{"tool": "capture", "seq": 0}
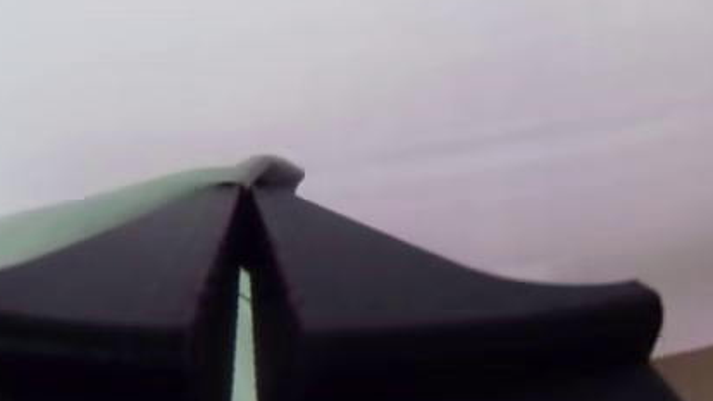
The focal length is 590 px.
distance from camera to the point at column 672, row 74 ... 16.3 inches
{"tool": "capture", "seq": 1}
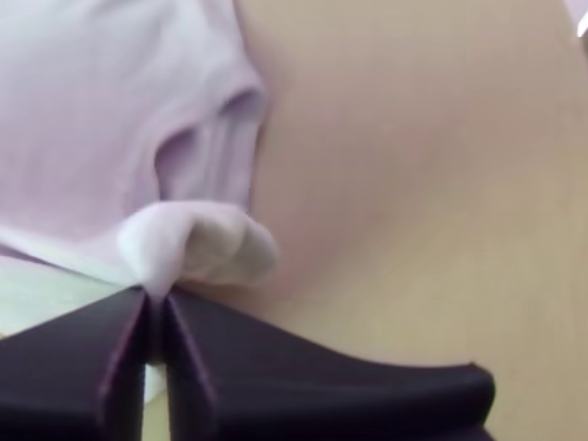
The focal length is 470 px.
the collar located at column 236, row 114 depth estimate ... 11.9 inches
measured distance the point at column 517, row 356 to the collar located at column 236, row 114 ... 9.5 inches
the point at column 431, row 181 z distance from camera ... 11.4 inches
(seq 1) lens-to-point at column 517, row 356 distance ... 10.4 inches
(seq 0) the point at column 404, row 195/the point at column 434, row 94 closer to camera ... The point at column 434, row 94
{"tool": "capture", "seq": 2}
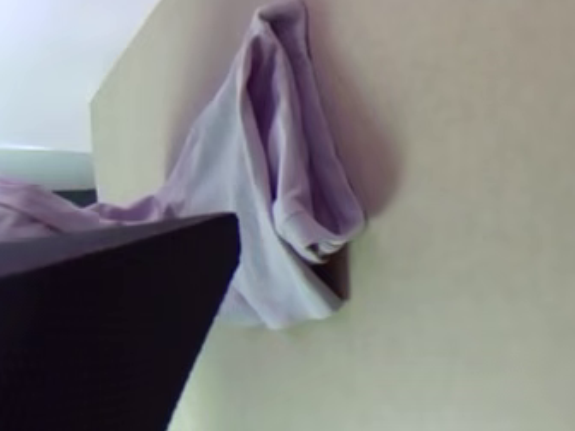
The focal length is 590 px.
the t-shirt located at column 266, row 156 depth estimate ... 14.8 inches
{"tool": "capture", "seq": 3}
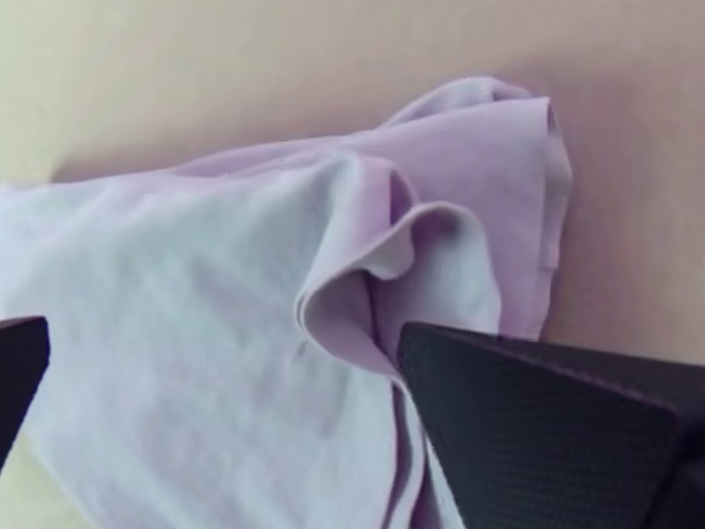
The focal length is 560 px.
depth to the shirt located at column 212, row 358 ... 7.4 inches
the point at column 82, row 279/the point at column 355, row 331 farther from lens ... The point at column 82, row 279
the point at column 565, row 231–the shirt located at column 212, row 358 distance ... 5.2 inches
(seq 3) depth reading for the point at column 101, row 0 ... 13.1 inches
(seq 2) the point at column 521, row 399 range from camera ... 10.2 inches
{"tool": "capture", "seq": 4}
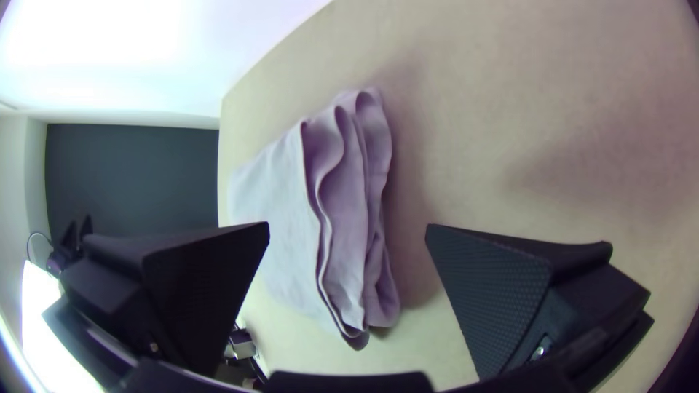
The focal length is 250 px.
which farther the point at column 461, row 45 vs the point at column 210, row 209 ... The point at column 210, row 209
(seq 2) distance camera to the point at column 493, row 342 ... 10.6 inches
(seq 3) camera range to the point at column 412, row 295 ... 6.1 inches
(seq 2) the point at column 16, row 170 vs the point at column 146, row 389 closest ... The point at column 146, row 389
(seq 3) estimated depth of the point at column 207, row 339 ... 7.4 inches
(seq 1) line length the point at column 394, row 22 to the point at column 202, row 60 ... 5.7 inches
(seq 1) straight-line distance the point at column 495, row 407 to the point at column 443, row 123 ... 7.2 inches
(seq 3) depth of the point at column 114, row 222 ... 7.2 inches
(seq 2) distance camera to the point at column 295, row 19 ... 14.8 inches
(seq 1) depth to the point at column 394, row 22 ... 12.6 inches
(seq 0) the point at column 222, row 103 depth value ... 18.6 inches
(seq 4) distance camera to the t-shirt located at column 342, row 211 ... 6.3 inches
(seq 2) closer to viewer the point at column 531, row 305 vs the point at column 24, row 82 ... The point at column 531, row 305
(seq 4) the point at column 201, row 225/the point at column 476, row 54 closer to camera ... The point at column 476, row 54
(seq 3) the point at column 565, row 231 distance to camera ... 7.5 inches
